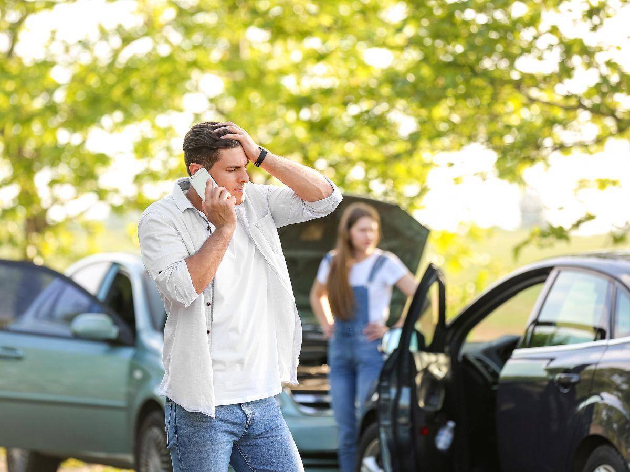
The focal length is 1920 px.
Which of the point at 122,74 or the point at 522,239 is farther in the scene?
the point at 122,74

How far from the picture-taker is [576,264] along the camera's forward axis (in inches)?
356

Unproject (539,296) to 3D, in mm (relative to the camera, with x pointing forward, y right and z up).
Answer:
(9454, 1105, -299)

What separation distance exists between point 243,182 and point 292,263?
7.00 meters

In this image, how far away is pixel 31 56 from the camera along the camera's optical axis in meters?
28.9

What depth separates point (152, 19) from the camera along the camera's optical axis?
3000cm

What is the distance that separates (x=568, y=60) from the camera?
16.1 metres

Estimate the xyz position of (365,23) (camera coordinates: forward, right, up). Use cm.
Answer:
(2484, 66, 275)

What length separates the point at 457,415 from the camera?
403 inches

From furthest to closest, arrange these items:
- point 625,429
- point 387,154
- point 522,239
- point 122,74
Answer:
point 122,74 > point 387,154 > point 522,239 > point 625,429

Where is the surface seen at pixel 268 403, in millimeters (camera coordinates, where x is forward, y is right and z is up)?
(6450, -156, -562)

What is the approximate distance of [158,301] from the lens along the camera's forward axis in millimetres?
13467

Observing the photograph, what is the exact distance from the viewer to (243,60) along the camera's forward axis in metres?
28.4

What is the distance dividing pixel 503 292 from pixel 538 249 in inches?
259

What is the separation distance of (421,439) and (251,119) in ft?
57.3

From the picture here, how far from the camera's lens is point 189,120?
2901 centimetres

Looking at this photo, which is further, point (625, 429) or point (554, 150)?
point (554, 150)

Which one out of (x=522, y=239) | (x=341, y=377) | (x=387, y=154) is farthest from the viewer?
(x=387, y=154)

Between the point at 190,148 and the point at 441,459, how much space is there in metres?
4.22

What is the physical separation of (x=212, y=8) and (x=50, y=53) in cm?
257

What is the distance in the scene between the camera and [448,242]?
1026 inches

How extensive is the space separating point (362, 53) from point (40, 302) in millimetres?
12351

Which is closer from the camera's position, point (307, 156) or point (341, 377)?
point (341, 377)
